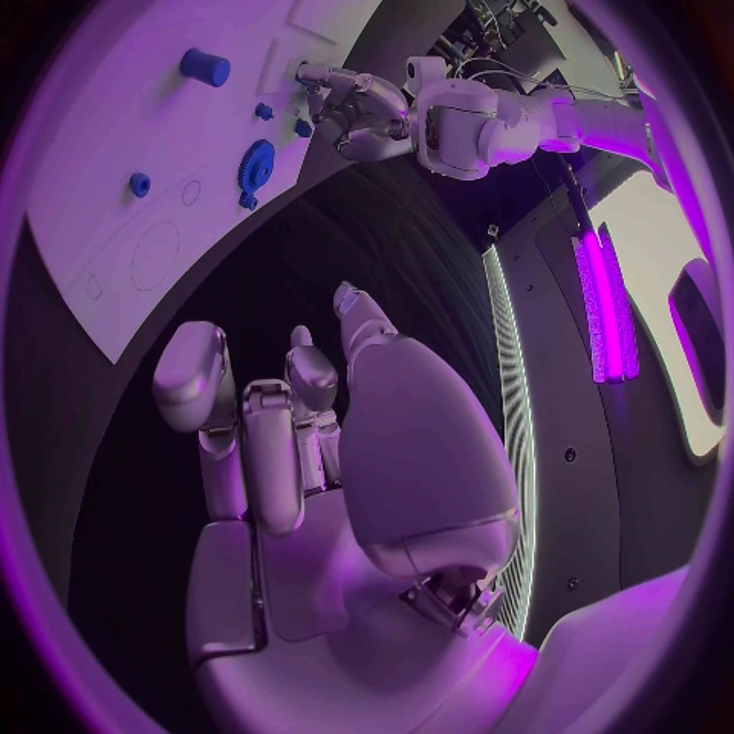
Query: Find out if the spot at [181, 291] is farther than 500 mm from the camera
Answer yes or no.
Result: no
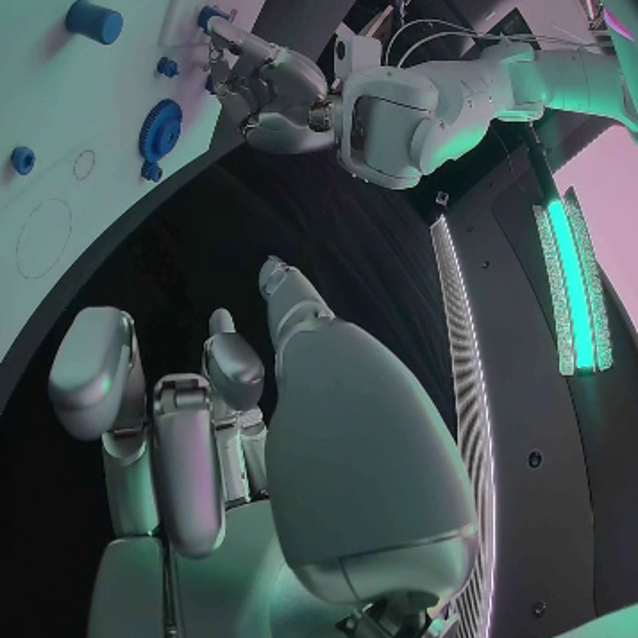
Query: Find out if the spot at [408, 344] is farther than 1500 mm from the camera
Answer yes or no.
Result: no
